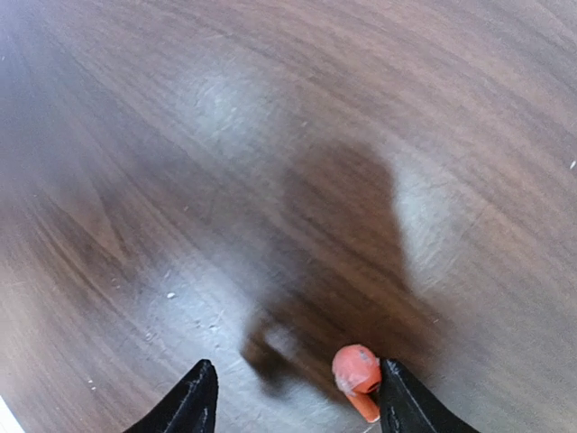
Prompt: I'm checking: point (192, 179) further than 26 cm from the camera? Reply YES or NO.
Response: NO

